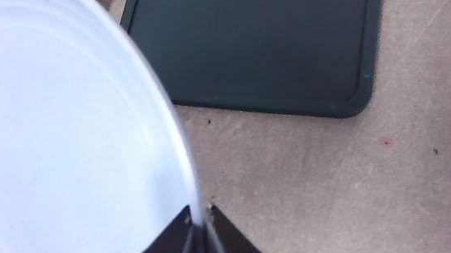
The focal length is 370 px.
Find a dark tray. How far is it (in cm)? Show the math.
Location: (267, 38)
Opposite edges: (121, 21), (375, 40)
Apparent size = √((375 - 121)² + (40 - 21)²) = 255 px
Physical size ≈ 26.7 cm
Depth = focal length · physical size / apparent size = 370 · 26.7 / 255 = 38.7 cm
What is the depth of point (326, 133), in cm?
33.3
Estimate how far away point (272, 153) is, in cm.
34.1
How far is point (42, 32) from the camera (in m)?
0.150
